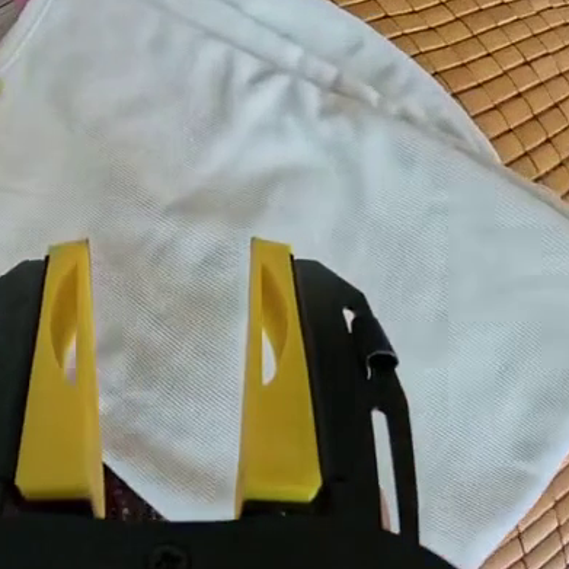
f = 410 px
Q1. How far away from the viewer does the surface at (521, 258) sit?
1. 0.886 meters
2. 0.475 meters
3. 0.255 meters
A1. 3

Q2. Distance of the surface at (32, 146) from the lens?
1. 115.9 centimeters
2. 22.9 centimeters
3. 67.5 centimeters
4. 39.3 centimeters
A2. 2

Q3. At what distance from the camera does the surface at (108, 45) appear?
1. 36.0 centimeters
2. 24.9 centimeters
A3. 2

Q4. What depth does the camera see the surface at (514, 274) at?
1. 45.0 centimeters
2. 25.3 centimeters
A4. 2

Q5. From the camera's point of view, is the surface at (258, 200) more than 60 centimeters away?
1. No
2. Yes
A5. 1

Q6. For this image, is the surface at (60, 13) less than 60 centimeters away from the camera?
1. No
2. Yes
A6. 2

